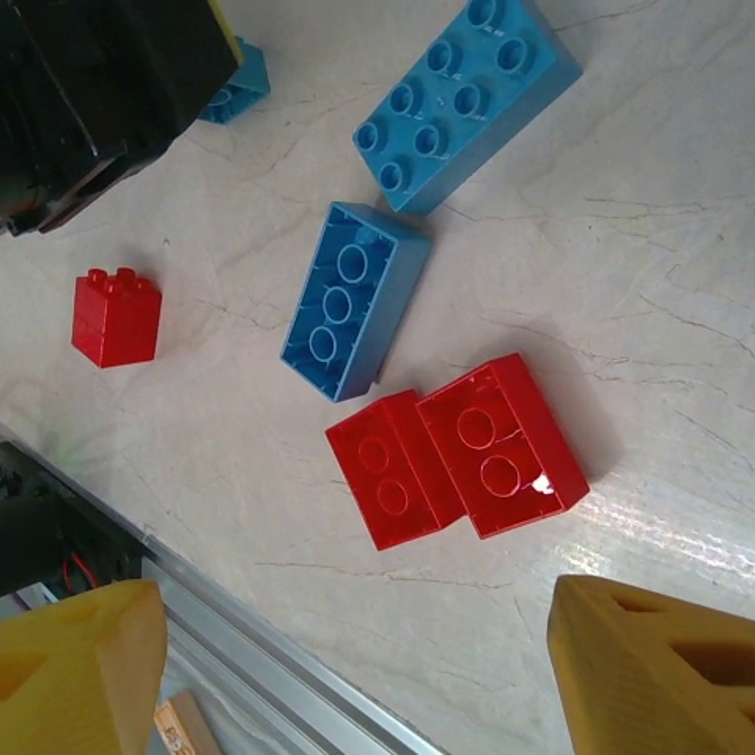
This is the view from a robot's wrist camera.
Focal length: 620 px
From the middle of the image, which direction, left or right, should a sideways sweep go so that it reaches the border having never met the red lego at (117,310)?
Answer:
right
A robot reported the red lego at (117,310) as the more distant object compared with the long blue lego at (497,66). Was that report accurate?
Answer:
yes
If I crop a thin strip at a time from the left side, which of the red lego at (117,310) or the long blue lego at (497,66) stays in the picture longer?
Answer:
the long blue lego
Ranked by vertical place in the image, with rank 1 nearest the top edge, which of the long blue lego at (497,66) or the red lego at (117,310) has the higher-numbered rank?
Answer:
the red lego
If a photographer sorted just the long blue lego at (497,66) and the red lego at (117,310) into near and far layers, would the long blue lego at (497,66) go in the background or the foreground?
Answer:
the foreground
